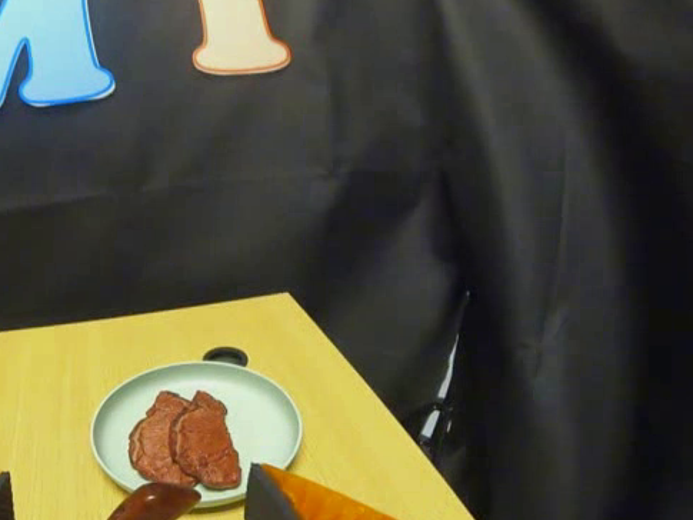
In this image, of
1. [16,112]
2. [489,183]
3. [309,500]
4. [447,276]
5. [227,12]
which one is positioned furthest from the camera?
[447,276]

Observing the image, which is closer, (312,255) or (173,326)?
(173,326)

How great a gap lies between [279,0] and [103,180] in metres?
0.45

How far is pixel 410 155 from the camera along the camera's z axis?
83.3cm

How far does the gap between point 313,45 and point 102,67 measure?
0.35 m

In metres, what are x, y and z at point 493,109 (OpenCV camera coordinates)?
(0.282, -0.277, 0.728)

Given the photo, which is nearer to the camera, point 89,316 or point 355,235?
point 89,316

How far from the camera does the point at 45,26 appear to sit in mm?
475

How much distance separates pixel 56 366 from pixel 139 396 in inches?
5.44

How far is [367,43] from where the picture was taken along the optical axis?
741 mm

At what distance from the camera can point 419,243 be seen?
2.771 ft

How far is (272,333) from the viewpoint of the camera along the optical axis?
1.925 ft

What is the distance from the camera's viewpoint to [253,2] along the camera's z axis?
0.63m

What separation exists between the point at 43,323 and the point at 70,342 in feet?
0.45

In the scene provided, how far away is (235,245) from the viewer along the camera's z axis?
717mm

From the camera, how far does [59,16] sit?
1.582 ft

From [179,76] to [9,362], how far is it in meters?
0.52

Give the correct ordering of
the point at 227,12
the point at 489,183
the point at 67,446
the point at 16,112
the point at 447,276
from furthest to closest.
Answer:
the point at 447,276
the point at 489,183
the point at 227,12
the point at 16,112
the point at 67,446

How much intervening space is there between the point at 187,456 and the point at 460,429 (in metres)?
0.64

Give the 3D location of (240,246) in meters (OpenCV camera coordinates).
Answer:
(-0.169, -0.025, 0.723)

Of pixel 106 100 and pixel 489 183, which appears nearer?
pixel 106 100

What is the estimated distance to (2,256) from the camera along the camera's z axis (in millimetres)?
526

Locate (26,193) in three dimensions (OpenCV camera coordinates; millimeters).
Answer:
(-439, -116, 524)
